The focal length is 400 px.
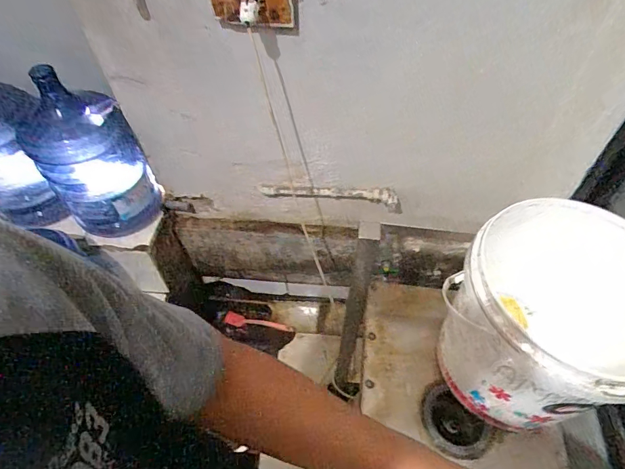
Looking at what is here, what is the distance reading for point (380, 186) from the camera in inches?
46.94

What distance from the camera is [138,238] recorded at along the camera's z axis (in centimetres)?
121.5

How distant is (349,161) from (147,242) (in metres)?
0.648

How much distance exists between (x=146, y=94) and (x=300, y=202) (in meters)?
0.506

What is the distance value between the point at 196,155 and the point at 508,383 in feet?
3.245

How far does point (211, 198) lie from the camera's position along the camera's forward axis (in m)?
1.296

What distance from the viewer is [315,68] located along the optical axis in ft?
3.325

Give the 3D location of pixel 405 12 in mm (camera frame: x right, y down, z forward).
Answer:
(197, -467, 839)

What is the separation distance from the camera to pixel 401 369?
76.9 cm

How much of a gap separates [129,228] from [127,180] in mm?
139

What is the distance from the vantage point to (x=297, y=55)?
969 mm

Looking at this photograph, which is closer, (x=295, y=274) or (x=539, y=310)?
(x=539, y=310)

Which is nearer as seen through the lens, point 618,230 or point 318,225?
point 618,230

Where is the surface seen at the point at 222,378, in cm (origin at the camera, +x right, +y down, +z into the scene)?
(-9.0, 14.5, 41.0)

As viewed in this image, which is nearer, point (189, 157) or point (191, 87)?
point (191, 87)

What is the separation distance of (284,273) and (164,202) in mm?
492

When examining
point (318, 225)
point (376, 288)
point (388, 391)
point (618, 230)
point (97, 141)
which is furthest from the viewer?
point (318, 225)

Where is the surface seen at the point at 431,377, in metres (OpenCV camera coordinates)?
(0.231, 0.275, 0.759)

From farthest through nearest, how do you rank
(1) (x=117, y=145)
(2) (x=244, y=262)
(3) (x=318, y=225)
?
(2) (x=244, y=262), (3) (x=318, y=225), (1) (x=117, y=145)

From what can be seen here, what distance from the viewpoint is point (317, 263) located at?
1.437 m

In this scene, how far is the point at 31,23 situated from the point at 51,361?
0.925 m

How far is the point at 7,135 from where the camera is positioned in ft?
3.342

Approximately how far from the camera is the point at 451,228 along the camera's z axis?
4.229 feet
